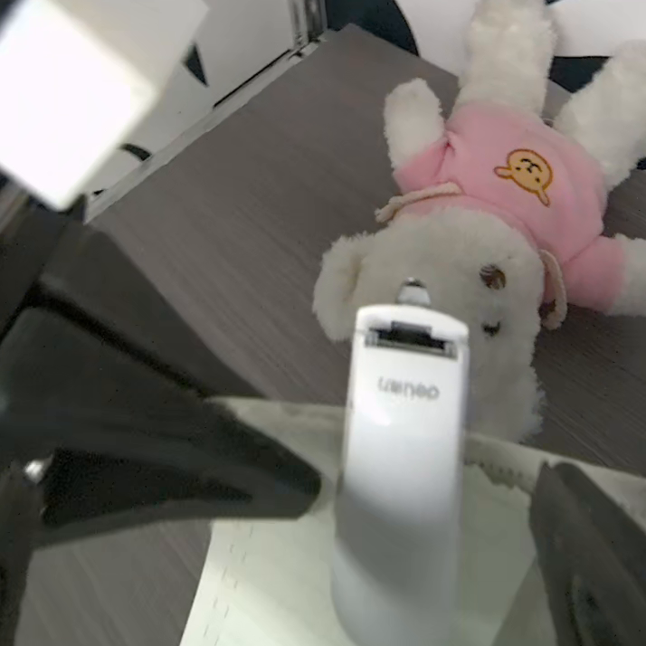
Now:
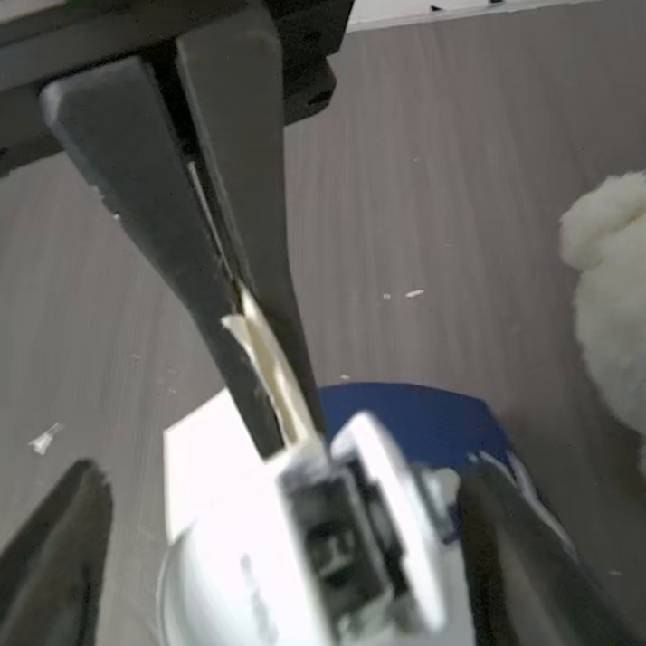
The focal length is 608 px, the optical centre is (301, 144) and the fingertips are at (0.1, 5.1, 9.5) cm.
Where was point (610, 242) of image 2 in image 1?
[354, 302]
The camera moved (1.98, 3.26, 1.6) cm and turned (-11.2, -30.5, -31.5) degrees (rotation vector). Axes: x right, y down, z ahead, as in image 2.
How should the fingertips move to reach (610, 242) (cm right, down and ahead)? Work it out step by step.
In image 1: (354, 302)
Lens distortion: small
Without the rotation = (354, 302) rotated by (11.2, 30.5, 31.5) degrees = (626, 300)
Disparity in y = 300 - 242 = 58 px
Pixels from centre = 300 - 144 = 156 px
Depth = (focal length * move down - pixels from centre * move ahead) / disparity = (608 * 3.26 - 156 * 1.6) / 58 = (1982.08 - 249.6) / 58 = 1732.48 / 58 = 29.9 cm
Right of the camera: about 15.3 cm
Down from the camera: about 4.5 cm
From the fingertips = (right, down, depth) - fingertips = (15.3, 4.5, 29.9) - (0.1, 5.1, 9.5) = (15.2, -0.6, 20.4) cm
Between the fingers? no
